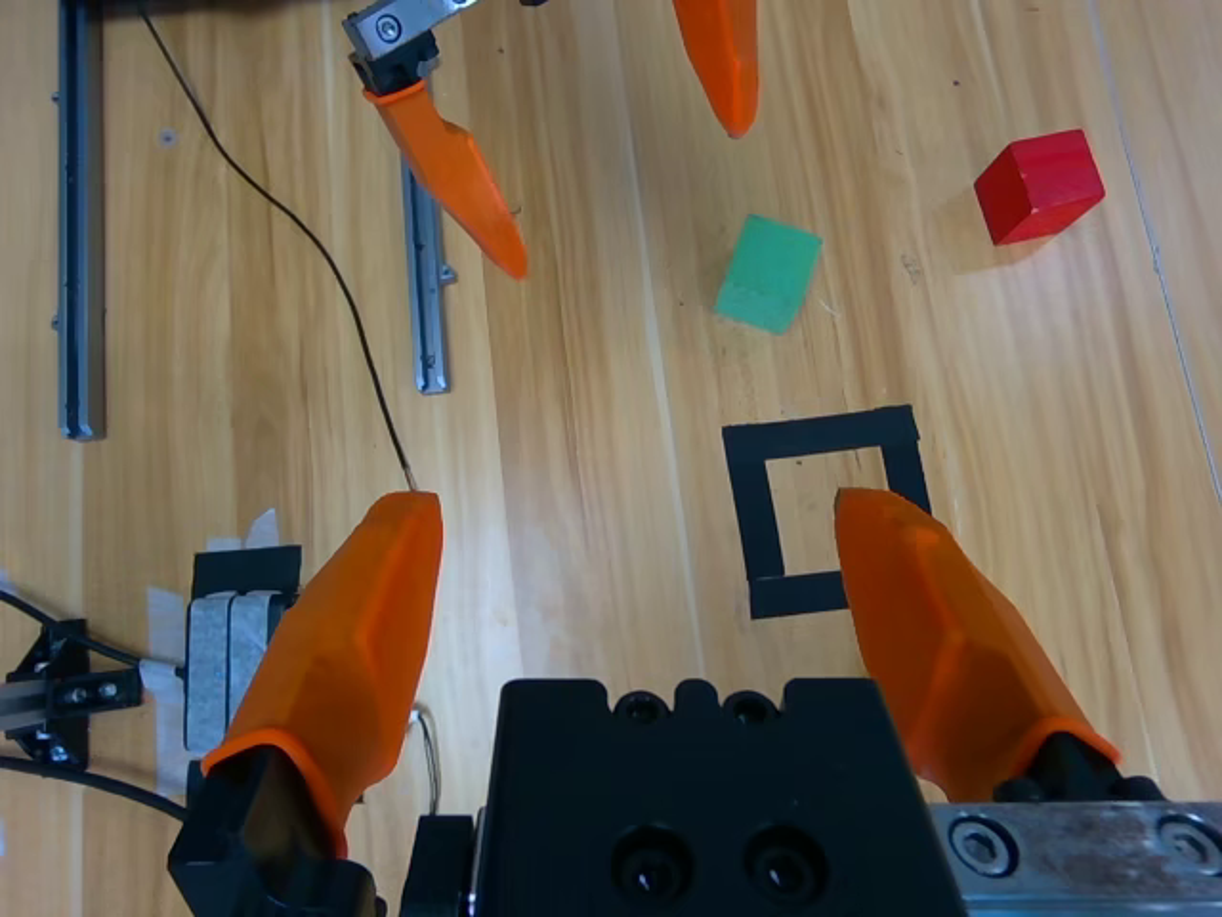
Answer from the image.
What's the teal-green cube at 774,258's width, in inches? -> Somewhere near 1.5 inches.
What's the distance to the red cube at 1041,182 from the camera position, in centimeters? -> Looks like 38.1 centimeters.
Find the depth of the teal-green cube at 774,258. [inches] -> Looks like 14.8 inches.
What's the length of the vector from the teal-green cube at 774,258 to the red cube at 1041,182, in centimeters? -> I'd say 14.6 centimeters.
